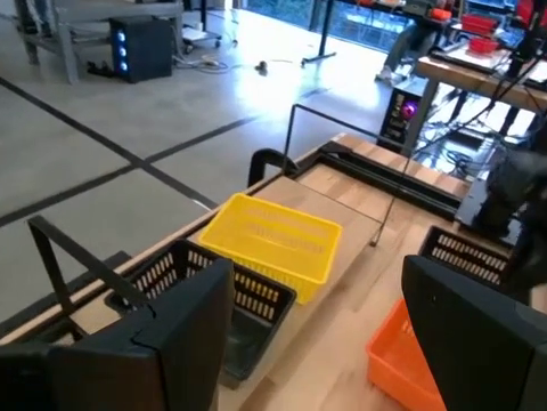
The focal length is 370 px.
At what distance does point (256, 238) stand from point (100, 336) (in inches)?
17.64

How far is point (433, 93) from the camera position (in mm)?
1898

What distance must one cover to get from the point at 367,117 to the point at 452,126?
846 millimetres

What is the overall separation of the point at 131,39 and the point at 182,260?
11.058 ft

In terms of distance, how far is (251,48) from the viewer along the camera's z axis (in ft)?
15.44

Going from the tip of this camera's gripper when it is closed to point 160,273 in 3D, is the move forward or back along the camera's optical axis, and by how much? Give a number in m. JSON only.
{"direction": "forward", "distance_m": 0.299}

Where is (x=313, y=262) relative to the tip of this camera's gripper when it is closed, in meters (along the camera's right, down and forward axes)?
(0.039, 0.053, 0.367)

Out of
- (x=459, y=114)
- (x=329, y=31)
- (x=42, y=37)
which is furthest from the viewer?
(x=329, y=31)

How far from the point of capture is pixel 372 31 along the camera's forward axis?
14.829 feet

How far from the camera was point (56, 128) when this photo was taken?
2554 millimetres

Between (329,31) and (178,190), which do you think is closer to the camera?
(178,190)

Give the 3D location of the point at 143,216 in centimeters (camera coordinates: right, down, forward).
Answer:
(-67.1, 5.6, 191.7)

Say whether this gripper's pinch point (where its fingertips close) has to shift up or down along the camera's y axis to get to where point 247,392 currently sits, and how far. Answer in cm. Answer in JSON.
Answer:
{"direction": "down", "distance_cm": 16.1}

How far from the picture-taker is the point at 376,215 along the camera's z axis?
68.7 cm

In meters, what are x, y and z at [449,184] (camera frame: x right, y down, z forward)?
(0.393, -0.047, 0.809)

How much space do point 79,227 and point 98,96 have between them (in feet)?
5.54

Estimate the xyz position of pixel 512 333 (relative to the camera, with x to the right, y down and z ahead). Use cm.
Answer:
(4.1, 2.2, 6.1)

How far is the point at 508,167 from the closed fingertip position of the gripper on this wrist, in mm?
290

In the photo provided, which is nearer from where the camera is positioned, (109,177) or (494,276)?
(494,276)

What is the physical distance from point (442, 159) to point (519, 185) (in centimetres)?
245.1

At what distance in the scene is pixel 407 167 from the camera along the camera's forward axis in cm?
84.7

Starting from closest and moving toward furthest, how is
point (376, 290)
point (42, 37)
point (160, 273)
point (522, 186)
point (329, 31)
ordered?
point (522, 186) → point (160, 273) → point (376, 290) → point (42, 37) → point (329, 31)

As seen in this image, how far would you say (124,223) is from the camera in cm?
186.0

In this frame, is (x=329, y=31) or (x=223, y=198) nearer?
(x=223, y=198)

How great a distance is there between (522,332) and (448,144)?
302.0 cm

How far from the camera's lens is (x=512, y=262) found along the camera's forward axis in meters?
0.37

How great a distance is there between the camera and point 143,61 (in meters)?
3.39
